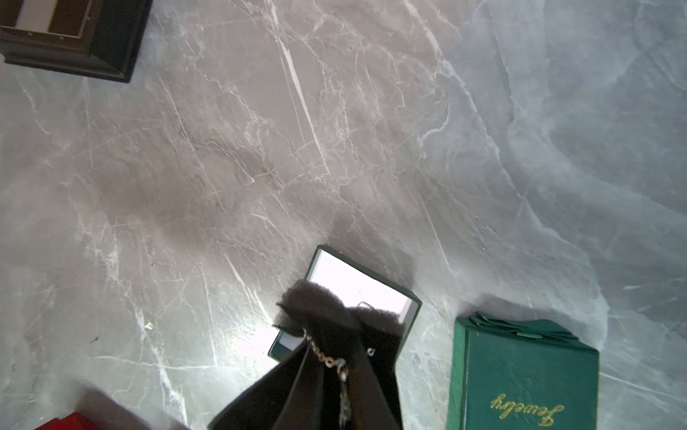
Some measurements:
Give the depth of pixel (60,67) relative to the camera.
From where the picture was taken, pixel (60,67) is about 0.249 m away.

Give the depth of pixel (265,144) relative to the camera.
From where the picture was taken, pixel (265,144) is about 0.222 m away.

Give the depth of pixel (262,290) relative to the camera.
From where the picture was taken, pixel (262,290) is about 0.208 m away.

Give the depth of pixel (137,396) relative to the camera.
From where the picture was taken, pixel (137,396) is about 0.210 m away.

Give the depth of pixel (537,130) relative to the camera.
From where the picture was taken, pixel (537,130) is about 0.199 m away.

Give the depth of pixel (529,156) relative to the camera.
From where the picture was taken, pixel (529,156) is about 0.197 m away.

